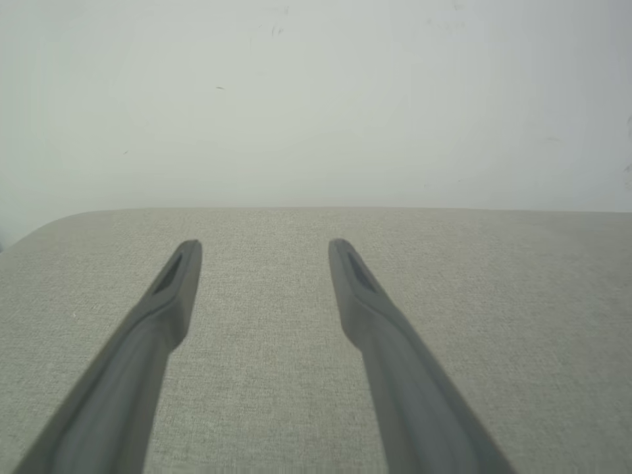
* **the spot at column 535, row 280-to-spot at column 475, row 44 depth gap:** 23.3 cm
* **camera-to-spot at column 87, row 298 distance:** 29.1 cm
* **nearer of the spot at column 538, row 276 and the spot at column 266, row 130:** the spot at column 538, row 276
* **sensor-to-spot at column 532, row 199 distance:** 74.2 cm
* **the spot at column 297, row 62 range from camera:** 57.1 cm
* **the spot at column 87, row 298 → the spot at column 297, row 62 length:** 50.9 cm
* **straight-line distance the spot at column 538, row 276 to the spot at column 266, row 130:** 49.4 cm
